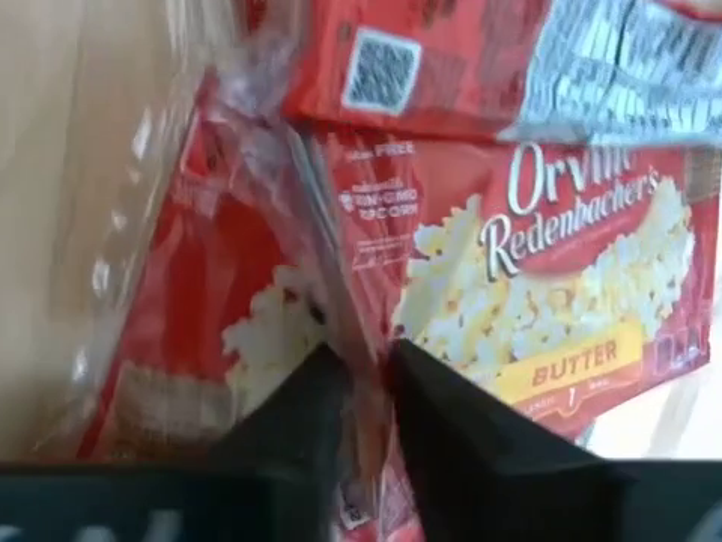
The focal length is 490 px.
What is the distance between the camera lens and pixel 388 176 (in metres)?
0.102

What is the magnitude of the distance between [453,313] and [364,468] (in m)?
0.042

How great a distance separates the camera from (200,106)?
93mm

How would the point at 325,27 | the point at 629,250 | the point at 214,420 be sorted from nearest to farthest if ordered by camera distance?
the point at 325,27 → the point at 214,420 → the point at 629,250

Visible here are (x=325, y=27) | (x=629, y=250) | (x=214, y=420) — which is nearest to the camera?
(x=325, y=27)

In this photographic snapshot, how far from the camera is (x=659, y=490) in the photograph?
0.037 m

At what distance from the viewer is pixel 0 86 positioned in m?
0.078

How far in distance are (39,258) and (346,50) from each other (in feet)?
0.225

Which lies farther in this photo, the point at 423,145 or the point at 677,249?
the point at 677,249

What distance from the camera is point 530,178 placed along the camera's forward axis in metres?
0.126

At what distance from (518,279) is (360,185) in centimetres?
5.5

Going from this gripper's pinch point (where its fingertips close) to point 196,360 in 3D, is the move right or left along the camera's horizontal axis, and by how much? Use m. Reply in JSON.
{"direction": "left", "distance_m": 0.038}

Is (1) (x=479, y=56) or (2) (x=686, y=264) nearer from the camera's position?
(1) (x=479, y=56)

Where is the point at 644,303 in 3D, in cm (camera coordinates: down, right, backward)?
(1.1, 9.2, -16.5)

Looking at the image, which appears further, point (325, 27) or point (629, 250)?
point (629, 250)

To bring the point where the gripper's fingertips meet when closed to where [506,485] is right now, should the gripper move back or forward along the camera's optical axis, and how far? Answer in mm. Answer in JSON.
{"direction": "back", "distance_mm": 55}

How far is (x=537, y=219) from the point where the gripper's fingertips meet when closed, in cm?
5.8

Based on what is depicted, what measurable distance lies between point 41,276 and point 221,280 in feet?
0.111

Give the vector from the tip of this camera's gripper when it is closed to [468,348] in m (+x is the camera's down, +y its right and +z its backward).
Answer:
(0.001, 0.025, -0.016)

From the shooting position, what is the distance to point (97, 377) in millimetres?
98

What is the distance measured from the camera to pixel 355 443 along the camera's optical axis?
0.103m

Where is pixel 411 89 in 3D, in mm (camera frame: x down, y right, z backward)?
(-35, 10, -95)

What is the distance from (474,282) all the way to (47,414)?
0.100m

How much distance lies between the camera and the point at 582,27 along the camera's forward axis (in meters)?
0.115

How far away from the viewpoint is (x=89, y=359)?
0.315 ft

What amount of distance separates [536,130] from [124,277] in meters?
0.099

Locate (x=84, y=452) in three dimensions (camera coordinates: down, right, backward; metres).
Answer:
(0.039, -0.059, -0.100)
